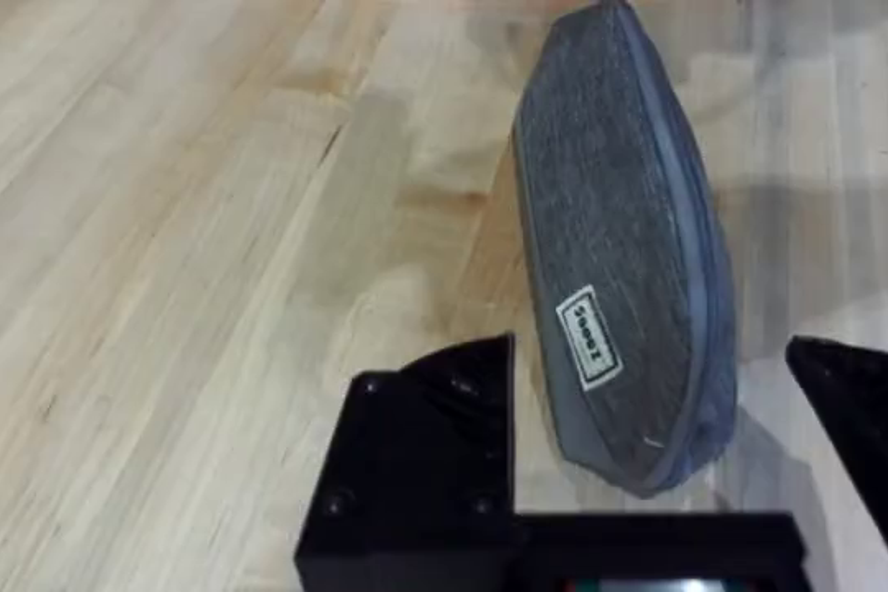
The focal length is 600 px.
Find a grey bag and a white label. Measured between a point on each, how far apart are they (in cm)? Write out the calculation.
Grey bag: at (627, 254), depth ≈ 21.9 cm
White label: at (597, 362), depth ≈ 22.2 cm
Difference in the image plane ≈ 4.1 cm
Depth difference = 22.2 − 21.9 = 0.3 cm
Total distance = √(difference in the image plane² + depth difference²) = √(4.1² + 0.3²) = 4.1 cm
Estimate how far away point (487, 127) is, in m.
0.339
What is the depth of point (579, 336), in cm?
23.1
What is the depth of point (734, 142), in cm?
35.0
